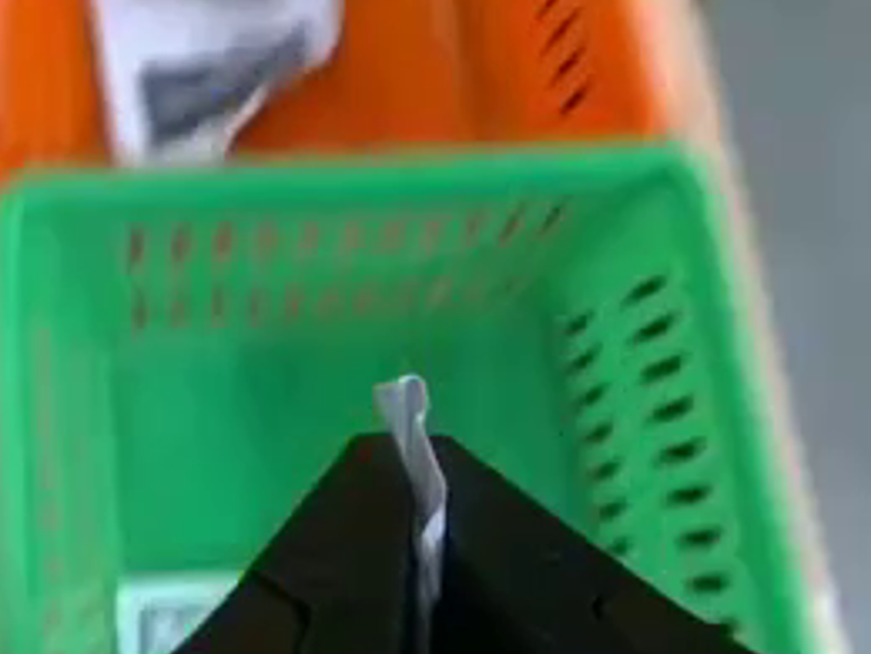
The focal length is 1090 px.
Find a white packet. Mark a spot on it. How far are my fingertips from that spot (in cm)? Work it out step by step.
Where the fingertips would meet: pixel (417, 474), depth ≈ 10.9 cm
White packet: pixel (219, 25), depth ≈ 22.7 cm
Ahead = object depth - fingertip depth = 22.7 - 10.9 = 11.8 cm
Right of the fingertips ≈ -3.0 cm
Down from the fingertips ≈ -7.3 cm
Distance = √(ahead² + right² + down²) = √(11.8² + (-3.0)² + (-7.3)²) = 14.2 cm
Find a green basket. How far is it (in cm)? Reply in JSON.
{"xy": [212, 300], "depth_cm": 19.3}
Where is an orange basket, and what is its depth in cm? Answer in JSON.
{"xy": [497, 51], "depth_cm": 22.2}
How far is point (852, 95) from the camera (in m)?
1.280
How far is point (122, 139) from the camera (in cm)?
21.5
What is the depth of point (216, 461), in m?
0.205
